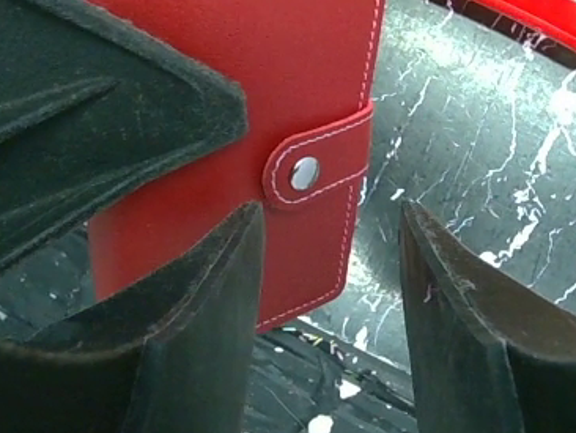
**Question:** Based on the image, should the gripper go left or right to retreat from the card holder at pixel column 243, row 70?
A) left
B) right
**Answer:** B) right

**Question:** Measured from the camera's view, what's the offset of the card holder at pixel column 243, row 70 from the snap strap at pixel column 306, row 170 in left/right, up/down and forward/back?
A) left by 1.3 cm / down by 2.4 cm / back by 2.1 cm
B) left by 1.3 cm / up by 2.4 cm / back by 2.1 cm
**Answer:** B) left by 1.3 cm / up by 2.4 cm / back by 2.1 cm

